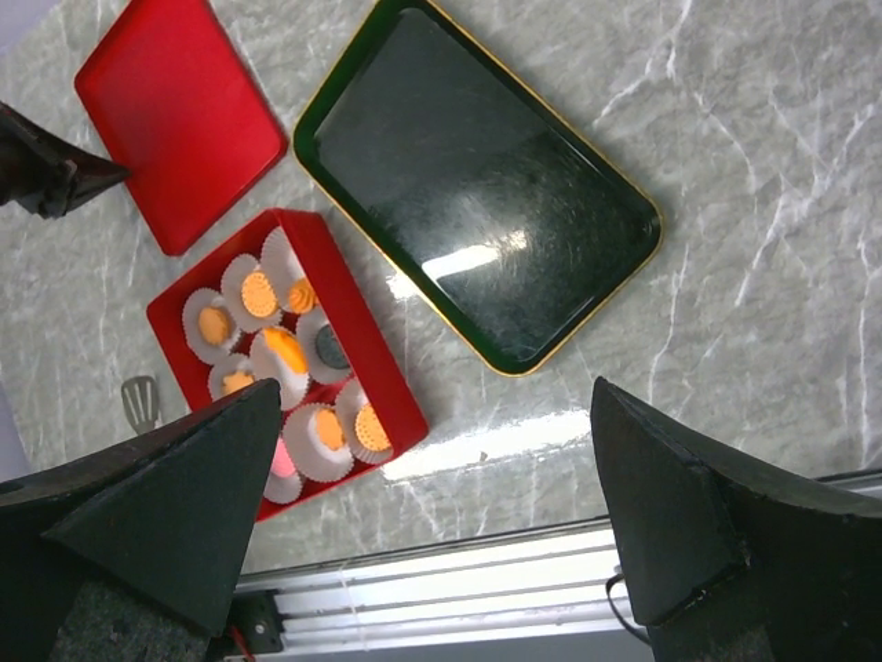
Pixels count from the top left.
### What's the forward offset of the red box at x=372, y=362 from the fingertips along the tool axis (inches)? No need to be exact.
8 inches

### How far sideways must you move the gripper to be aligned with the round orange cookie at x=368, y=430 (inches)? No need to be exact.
3 inches to the left

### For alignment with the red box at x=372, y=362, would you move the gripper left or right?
Left

